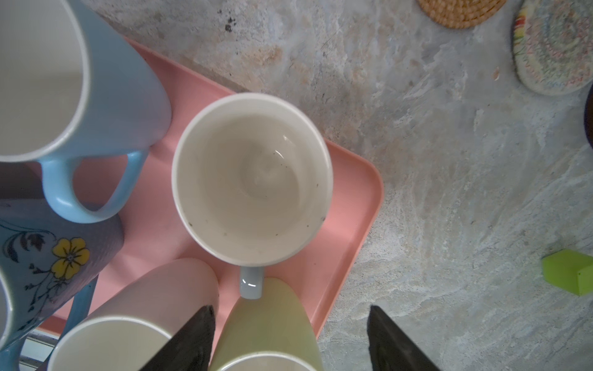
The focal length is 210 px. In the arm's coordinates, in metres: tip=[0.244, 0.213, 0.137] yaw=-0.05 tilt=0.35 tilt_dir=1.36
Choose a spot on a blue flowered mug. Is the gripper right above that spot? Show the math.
Blue flowered mug: at (56, 253)
Going straight down, the gripper lands at: (281, 233)
Gap right in the image ≈ -0.142 m
Gap up in the image ≈ 0.013 m (measured parallel to the ground, though from here the point appears below the landing spot)
Image right, in the arm's axes = (cos(yaw), sin(yaw)) = (cos(-0.05), sin(-0.05)) = (0.999, -0.050)
Image up, in the arm's axes = (-sin(yaw), cos(yaw)) = (0.050, 0.999)
Move = gap right × image right + gap up × image up = -0.142 × (0.999, -0.050) + 0.013 × (0.050, 0.999) = (-0.141, 0.020) m
New position = tip + move = (0.244, 0.213) + (-0.141, 0.020) = (0.103, 0.233) m
Distance to move = √((-0.141)² + 0.020²) = 0.142 m
Lined up (within 0.02 m)? 0.142 ≥ 0.02, so no
